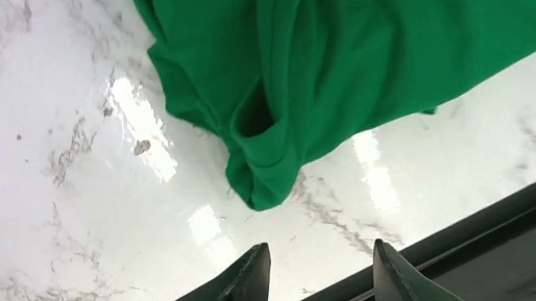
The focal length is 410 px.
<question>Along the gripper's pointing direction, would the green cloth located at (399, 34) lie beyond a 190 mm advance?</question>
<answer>no</answer>
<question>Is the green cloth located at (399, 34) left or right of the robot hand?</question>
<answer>For the green cloth located at (399, 34), it's right.</answer>
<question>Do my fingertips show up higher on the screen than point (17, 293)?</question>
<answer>Yes.</answer>
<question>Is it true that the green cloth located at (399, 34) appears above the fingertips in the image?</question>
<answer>Yes.</answer>
